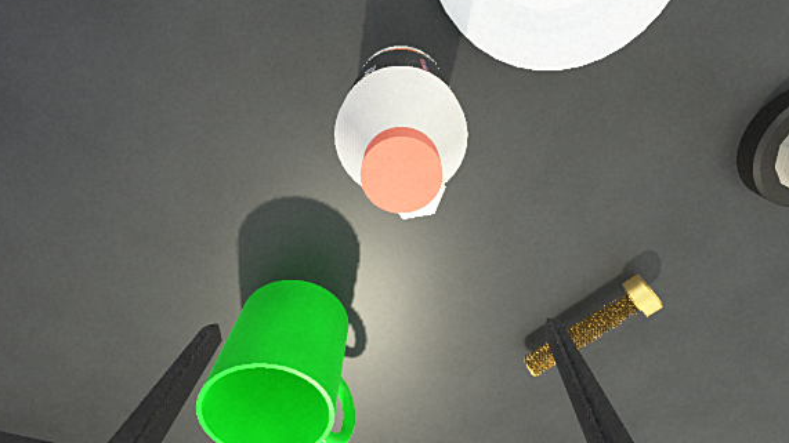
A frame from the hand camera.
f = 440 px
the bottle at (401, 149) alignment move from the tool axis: 0.4 cm to the right / 3.5 cm up
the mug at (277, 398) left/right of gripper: left
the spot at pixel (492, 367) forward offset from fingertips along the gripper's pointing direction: 21.6 cm
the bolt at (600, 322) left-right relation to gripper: right
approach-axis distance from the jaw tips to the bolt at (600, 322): 19.7 cm
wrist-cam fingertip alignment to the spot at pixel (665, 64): 17.8 cm to the right / 4.7 cm up
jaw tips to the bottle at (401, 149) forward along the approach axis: 5.3 cm
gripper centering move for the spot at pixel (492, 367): 7.7 cm to the right / 22.4 cm down
